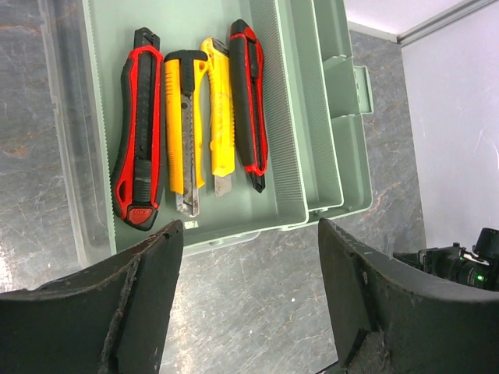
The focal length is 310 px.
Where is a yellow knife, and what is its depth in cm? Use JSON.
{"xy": [220, 117], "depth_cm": 27.5}
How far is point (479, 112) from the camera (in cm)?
71.3
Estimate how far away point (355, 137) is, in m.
0.534
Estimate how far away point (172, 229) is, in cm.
13.2
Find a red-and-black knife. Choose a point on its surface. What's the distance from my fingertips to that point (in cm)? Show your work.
Where the fingertips would meet: at (249, 228), depth ≈ 14.9 cm
Red-and-black knife: at (139, 132), depth ≈ 23.8 cm
Forward = object depth - fingertip depth = 23.8 - 14.9 = 8.9 cm
Right of the fingertips ≈ -8.8 cm
Down from the fingertips ≈ -6.3 cm
Straight-line distance = sqrt(forward^2 + right^2 + down^2) = sqrt(8.9^2 + (-8.8)^2 + (-6.3)^2) = 14.0 cm
